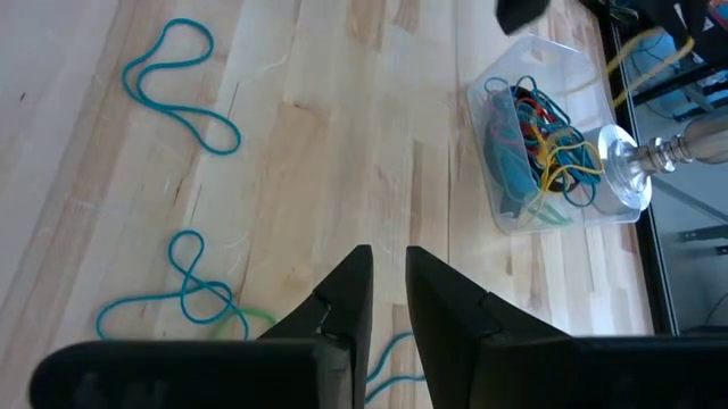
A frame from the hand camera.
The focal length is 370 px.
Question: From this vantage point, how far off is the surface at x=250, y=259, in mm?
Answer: about 250 mm

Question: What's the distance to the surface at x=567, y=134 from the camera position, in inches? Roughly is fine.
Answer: about 15 in

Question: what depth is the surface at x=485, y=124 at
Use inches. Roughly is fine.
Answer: about 16 in

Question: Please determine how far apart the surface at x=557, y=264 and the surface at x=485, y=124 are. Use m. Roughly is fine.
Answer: about 0.18 m

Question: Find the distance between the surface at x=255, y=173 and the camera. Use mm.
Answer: about 267 mm

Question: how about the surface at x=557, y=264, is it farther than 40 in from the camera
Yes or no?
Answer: no

